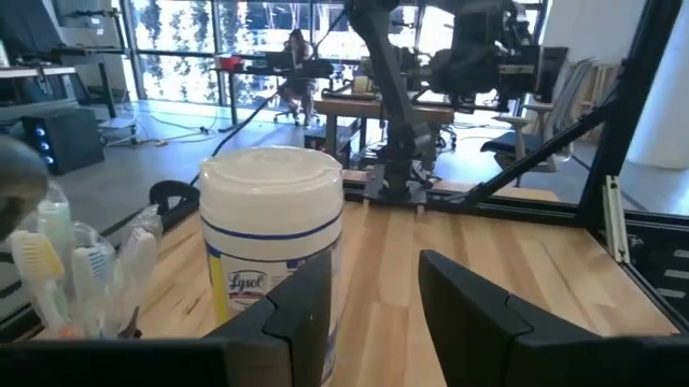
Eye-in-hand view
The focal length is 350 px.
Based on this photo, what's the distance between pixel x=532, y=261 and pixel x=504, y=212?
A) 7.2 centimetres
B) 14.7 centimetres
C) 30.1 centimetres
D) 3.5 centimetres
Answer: B
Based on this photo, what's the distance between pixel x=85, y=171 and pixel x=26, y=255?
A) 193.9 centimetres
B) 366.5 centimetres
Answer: B
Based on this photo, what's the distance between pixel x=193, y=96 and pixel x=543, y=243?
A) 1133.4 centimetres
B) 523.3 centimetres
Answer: B
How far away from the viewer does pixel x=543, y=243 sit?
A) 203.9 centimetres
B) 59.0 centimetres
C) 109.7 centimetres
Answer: B
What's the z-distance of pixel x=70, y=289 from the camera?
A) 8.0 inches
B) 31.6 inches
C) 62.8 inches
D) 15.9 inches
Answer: A
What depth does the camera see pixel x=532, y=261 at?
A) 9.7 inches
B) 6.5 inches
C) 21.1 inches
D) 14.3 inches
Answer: C
